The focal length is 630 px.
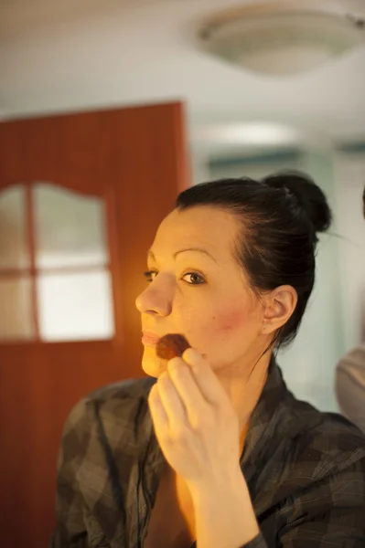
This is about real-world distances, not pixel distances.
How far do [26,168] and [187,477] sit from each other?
105cm

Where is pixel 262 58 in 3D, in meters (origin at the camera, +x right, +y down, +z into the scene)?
(0.20, -0.53, 1.56)

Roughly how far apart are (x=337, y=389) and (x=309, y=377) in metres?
2.23

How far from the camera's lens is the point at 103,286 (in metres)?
1.37

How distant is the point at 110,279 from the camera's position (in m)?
1.36

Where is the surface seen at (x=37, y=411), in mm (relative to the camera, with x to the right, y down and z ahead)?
(-329, 311, 1421)

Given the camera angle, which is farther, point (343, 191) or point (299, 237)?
point (343, 191)

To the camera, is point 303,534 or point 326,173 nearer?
point 303,534

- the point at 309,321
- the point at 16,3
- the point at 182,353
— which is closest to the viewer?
the point at 182,353

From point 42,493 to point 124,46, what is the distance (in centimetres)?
108

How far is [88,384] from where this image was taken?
4.58 ft

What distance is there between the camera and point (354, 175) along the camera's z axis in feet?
10.1

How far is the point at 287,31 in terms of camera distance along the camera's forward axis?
4.79 feet

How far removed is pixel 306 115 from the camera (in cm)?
255

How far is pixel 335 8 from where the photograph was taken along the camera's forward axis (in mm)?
1395

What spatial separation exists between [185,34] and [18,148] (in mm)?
484

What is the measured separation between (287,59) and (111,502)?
3.91 ft

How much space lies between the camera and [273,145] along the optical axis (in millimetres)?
3020

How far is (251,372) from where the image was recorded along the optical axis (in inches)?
25.0

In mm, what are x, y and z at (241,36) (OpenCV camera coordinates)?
(141, -564, 1494)

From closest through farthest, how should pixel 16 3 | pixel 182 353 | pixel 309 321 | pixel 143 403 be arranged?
pixel 182 353 → pixel 143 403 → pixel 16 3 → pixel 309 321

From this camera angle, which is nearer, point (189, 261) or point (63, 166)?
point (189, 261)

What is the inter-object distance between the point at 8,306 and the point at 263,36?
2.86 ft
